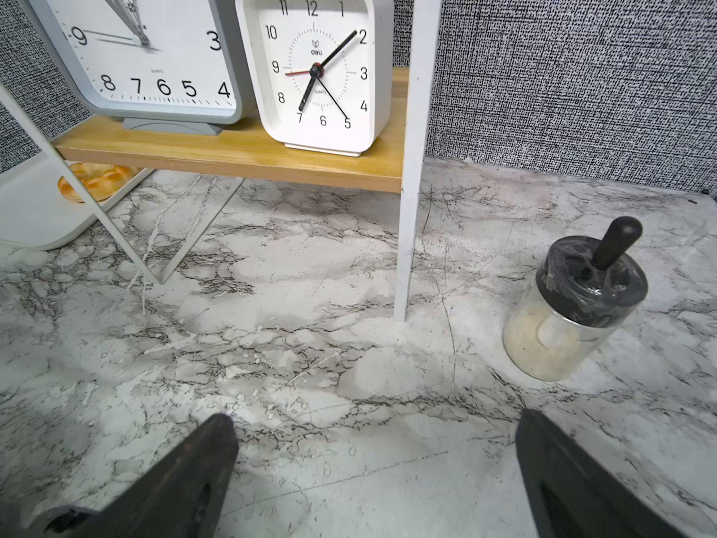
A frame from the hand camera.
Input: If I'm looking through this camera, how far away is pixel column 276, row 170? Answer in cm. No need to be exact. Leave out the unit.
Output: 21
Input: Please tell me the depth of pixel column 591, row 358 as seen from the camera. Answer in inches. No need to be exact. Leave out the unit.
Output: 11
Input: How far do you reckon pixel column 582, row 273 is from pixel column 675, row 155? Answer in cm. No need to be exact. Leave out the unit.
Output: 42
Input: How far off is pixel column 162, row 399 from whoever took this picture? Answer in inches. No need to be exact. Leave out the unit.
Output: 11
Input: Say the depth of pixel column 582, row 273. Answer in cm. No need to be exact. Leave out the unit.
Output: 20
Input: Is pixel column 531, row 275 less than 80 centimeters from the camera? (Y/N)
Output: Y
